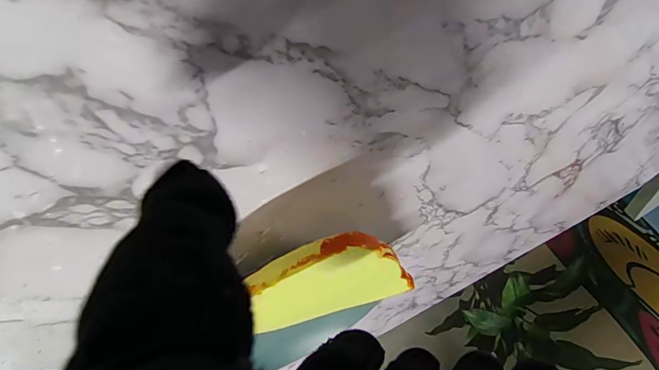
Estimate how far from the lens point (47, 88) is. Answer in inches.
4.7 in
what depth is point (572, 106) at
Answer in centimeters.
26.1 cm
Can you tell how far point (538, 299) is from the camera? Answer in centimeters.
76.4 cm
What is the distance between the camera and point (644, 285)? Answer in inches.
27.8 in
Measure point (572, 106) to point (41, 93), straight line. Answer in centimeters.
26.7 cm
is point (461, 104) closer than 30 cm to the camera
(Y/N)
Y
